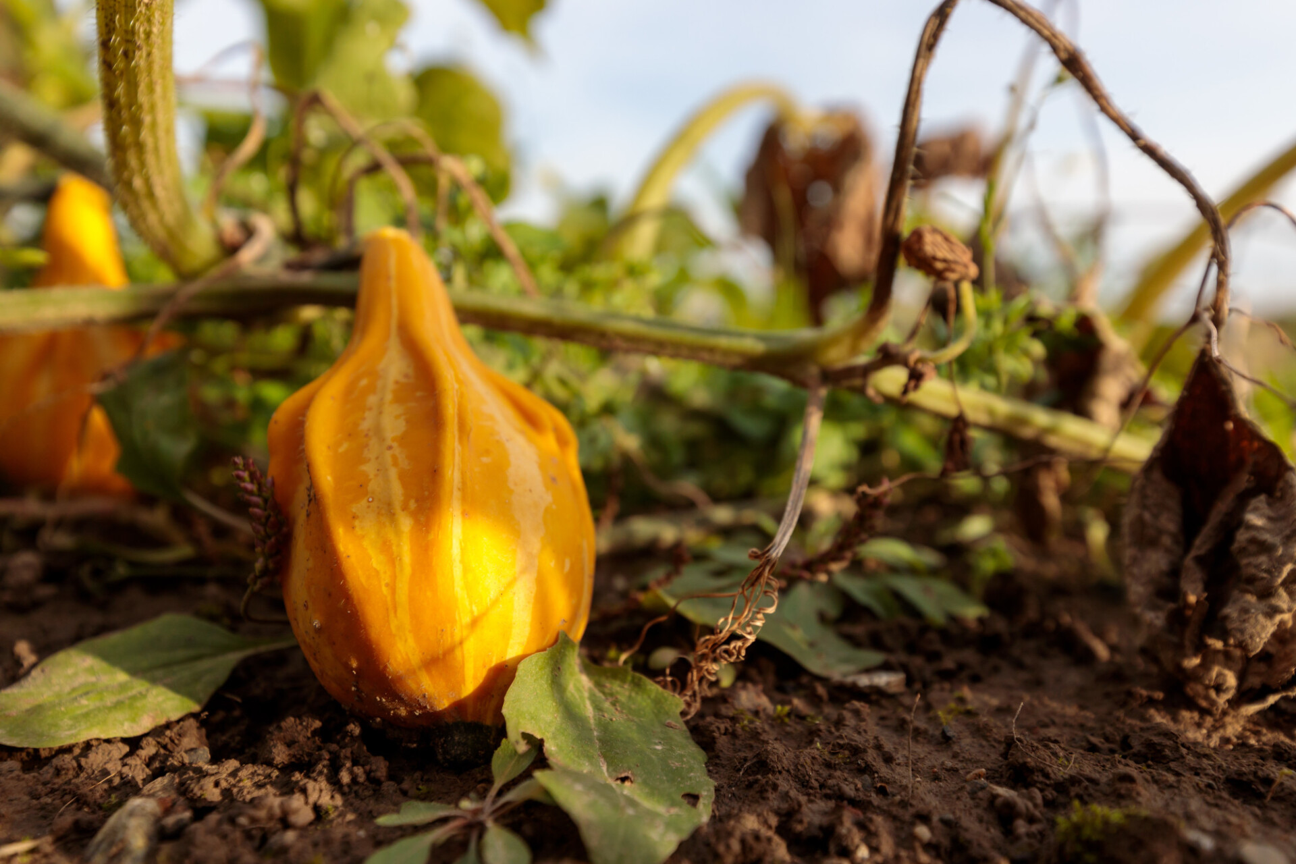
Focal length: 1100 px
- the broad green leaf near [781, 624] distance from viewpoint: 11.4 inches
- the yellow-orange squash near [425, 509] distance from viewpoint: 9.2 inches
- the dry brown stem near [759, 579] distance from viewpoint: 9.6 inches
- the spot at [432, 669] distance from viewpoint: 8.9 inches
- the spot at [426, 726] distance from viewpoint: 9.3 inches
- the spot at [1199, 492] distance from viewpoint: 10.7 inches
